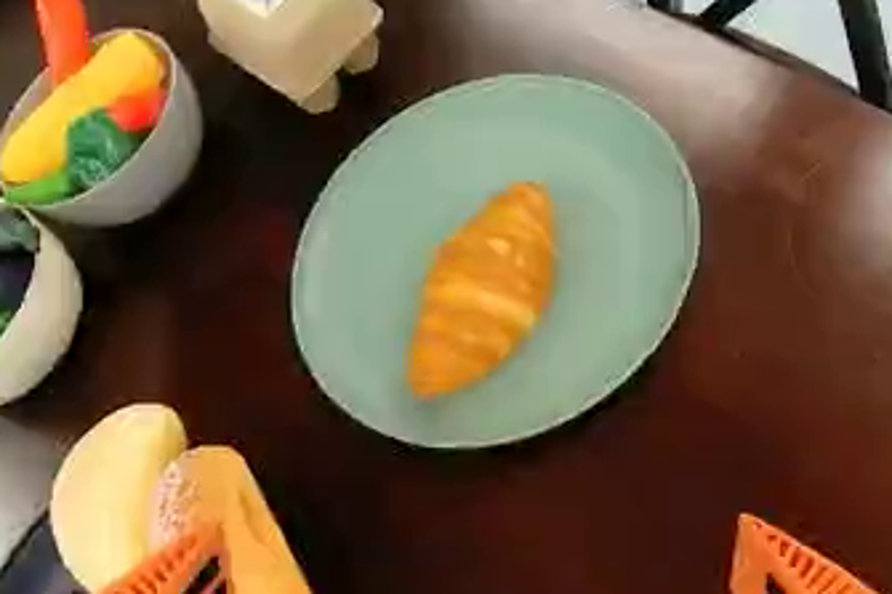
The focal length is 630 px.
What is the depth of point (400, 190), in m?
0.433
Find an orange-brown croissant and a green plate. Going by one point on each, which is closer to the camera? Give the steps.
Orange-brown croissant: at (493, 267), depth ≈ 34.5 cm
Green plate: at (565, 134), depth ≈ 40.9 cm
Comparison: 34.5 < 40.9
Closer to the camera: orange-brown croissant
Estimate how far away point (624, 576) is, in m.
0.313
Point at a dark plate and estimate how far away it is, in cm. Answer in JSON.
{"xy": [33, 574], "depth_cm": 40.5}
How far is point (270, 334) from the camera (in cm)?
43.4
